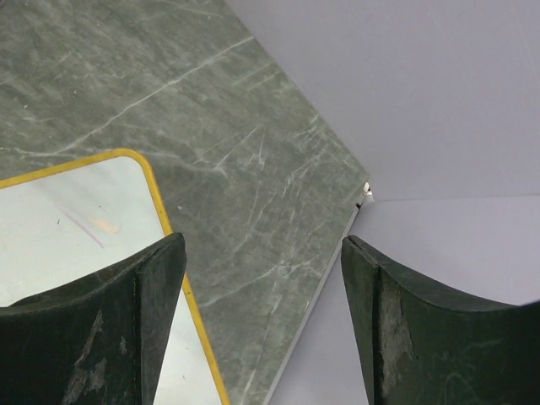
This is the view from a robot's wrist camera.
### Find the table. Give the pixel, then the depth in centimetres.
<254, 143>, 48 cm

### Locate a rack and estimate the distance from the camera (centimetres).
not in frame

